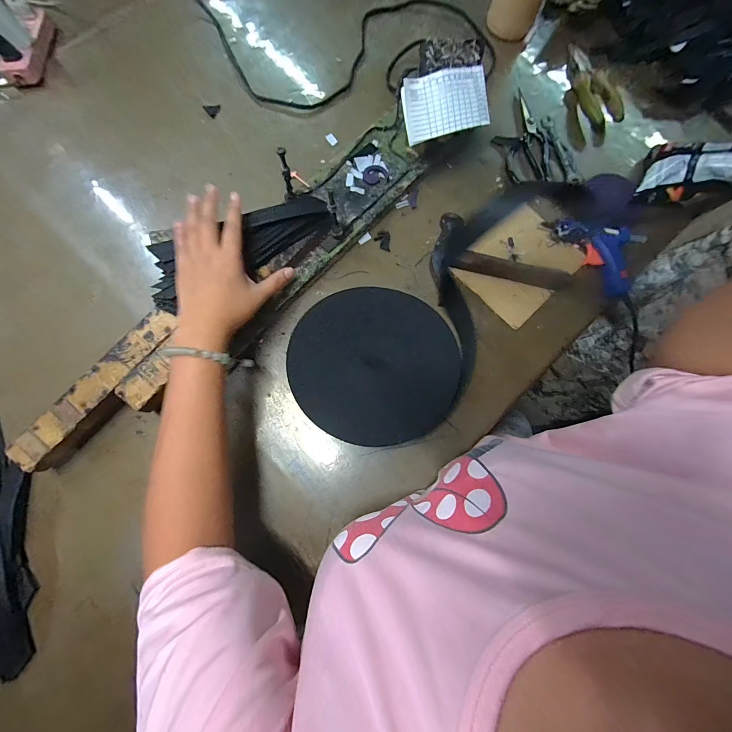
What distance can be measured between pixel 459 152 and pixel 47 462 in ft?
2.141

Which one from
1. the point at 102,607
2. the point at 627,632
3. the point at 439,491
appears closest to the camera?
the point at 627,632

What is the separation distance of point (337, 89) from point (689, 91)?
0.575 m

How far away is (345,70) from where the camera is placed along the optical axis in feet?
1.673

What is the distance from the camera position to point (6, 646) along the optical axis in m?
0.321

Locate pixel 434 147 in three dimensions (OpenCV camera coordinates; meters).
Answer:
(0.099, -0.317, 0.459)

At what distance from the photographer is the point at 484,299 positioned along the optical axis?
16.86 inches

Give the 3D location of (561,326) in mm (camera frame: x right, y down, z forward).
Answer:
(260, -53, 419)

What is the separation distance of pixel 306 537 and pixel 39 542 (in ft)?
0.961

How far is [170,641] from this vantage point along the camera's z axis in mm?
200

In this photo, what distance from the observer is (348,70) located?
0.511 m

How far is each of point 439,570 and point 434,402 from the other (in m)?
0.212

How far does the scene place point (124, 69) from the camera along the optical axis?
19.95 inches

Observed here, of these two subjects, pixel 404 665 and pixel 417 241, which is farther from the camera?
pixel 417 241

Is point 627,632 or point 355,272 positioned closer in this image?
point 627,632

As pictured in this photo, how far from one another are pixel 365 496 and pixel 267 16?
79.8 cm

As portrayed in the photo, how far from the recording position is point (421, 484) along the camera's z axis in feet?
1.264

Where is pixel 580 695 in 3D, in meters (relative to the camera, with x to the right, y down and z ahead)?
(0.092, 0.141, 0.135)

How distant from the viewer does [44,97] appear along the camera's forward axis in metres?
0.486

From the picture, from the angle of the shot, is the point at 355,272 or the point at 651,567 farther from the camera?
the point at 355,272

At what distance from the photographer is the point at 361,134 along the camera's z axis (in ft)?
1.524

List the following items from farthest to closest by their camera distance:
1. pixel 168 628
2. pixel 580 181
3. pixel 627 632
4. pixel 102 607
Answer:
pixel 580 181, pixel 102 607, pixel 168 628, pixel 627 632

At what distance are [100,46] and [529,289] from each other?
30.89 inches
